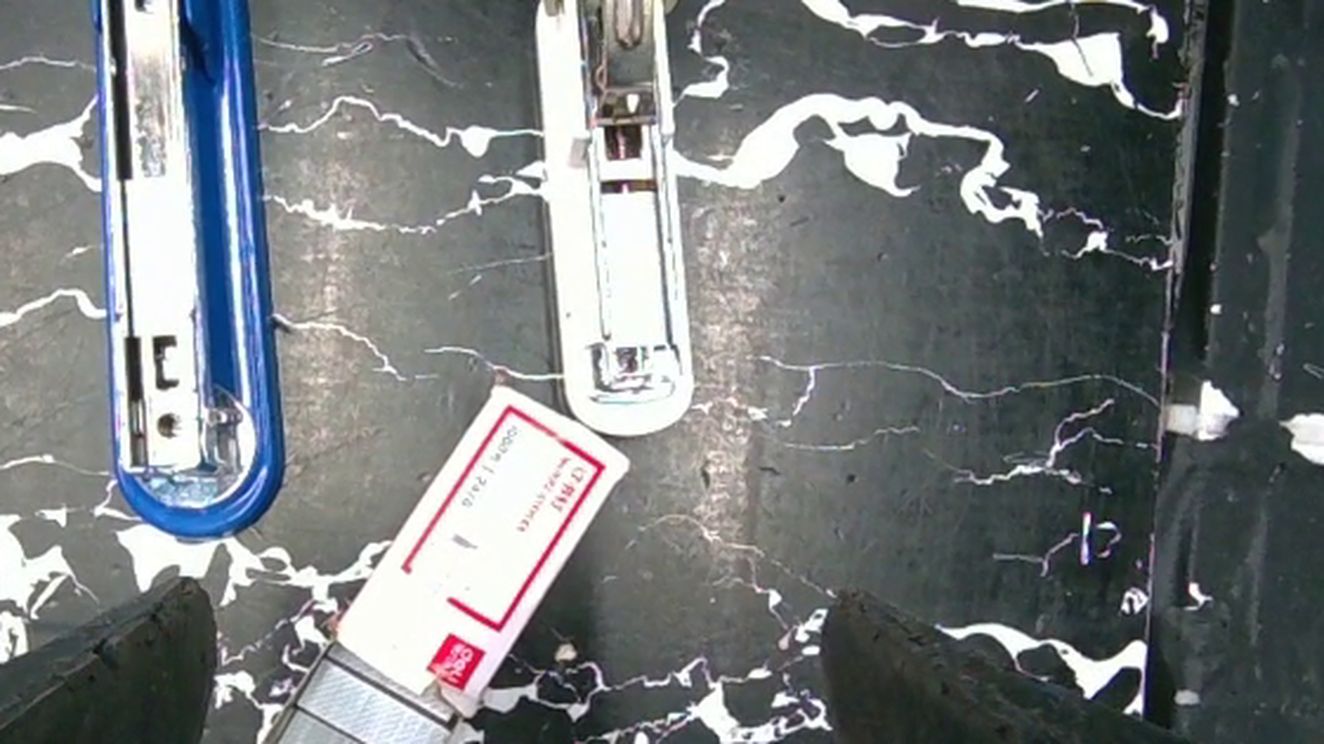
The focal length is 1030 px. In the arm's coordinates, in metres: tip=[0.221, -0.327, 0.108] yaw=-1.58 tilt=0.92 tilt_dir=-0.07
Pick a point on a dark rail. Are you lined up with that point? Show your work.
Dark rail: at (1320, 376)
Where the gripper would land if lowered vertically: (492, 574)
Error right in the picture ≈ 0.215 m
Error up in the picture ≈ 0.049 m
Picture right, in the arm's axes = (cos(yaw), sin(yaw)) = (cos(-1.58), sin(-1.58)) = (-0.009, -1.000)
Picture up, in the arm's axes = (-sin(yaw), cos(yaw)) = (1.000, -0.009)
Move = error right * picture right + error up * picture up = 0.215 * (-0.009, -1.000) + 0.049 * (1.000, -0.009) = (0.047, -0.215) m
New position = tip + move = (0.221, -0.327) + (0.047, -0.215) = (0.268, -0.542) m
Length of the move = sqrt(0.047^2 + (-0.215)^2) = 0.220 m
Lined up (within 0.02 m)? 0.220 >= 0.02, so no
